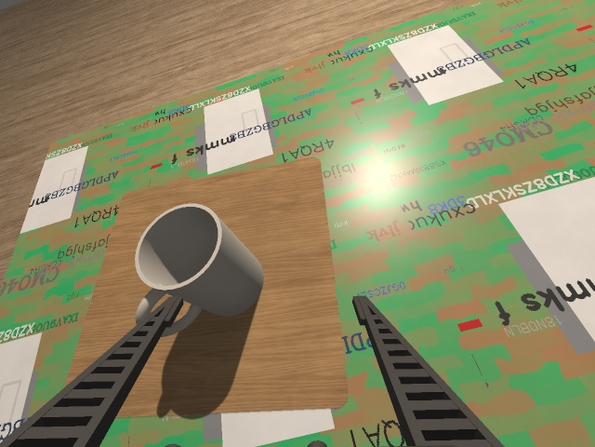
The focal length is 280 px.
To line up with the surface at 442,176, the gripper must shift right.
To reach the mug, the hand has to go left.
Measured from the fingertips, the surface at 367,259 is 16 centimeters away.
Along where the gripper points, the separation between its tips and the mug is 13 centimeters.
